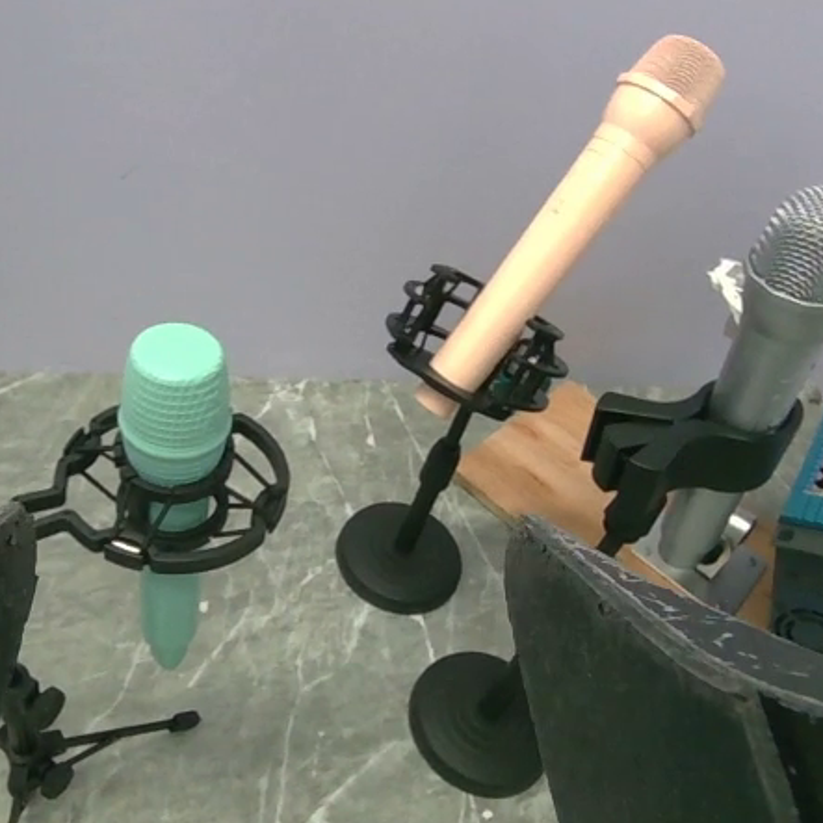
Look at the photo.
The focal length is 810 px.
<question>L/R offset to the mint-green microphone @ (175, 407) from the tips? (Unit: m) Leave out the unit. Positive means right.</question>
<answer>-0.043</answer>
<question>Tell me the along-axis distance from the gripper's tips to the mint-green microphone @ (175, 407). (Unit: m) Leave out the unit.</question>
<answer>0.116</answer>
